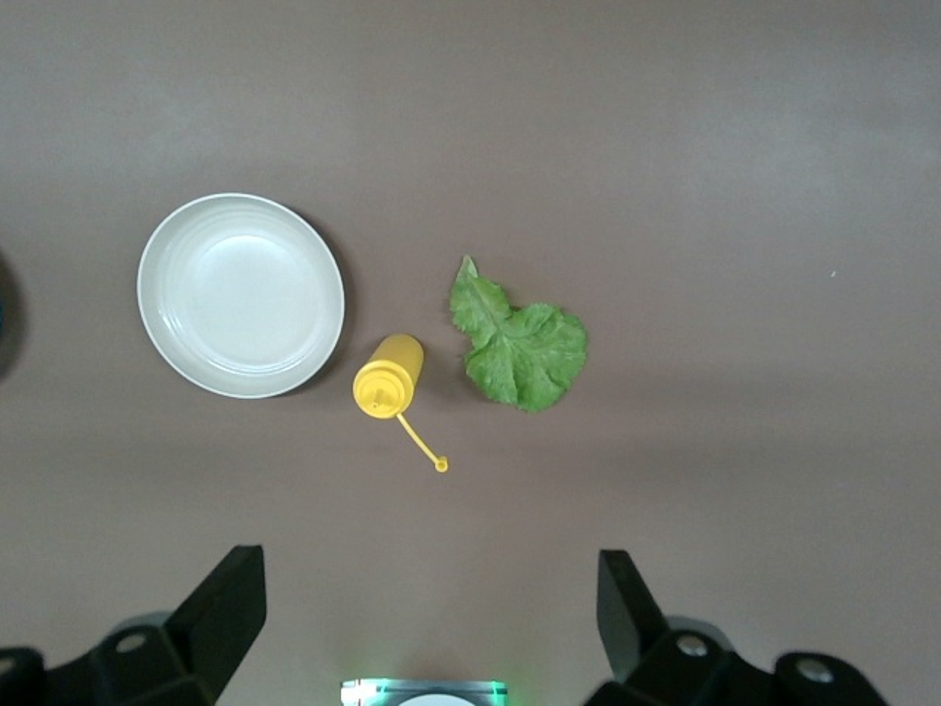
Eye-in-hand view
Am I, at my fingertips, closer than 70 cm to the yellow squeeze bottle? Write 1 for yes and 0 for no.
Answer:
1
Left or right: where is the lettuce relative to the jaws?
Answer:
right
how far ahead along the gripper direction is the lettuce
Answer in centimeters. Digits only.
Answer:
41.4
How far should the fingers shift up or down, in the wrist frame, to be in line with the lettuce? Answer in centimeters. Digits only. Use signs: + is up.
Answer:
+0.8
